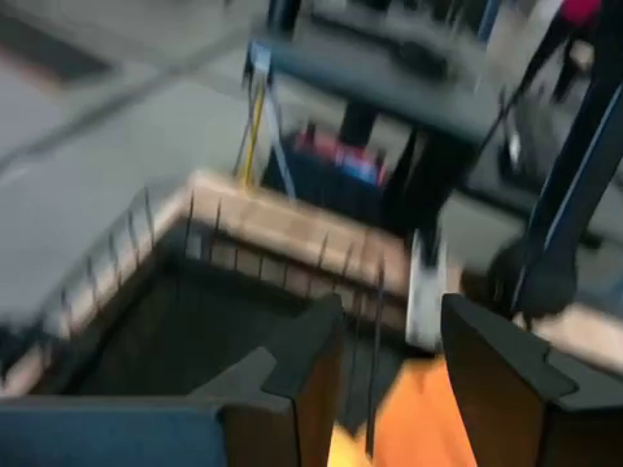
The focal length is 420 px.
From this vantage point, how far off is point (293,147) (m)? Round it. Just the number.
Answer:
1.60
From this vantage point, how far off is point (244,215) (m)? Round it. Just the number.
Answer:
0.55
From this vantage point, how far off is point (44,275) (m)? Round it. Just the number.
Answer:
1.43
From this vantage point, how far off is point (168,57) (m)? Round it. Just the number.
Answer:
2.81
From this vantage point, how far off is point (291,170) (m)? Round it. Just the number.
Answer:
1.65
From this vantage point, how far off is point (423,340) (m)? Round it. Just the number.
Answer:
0.46
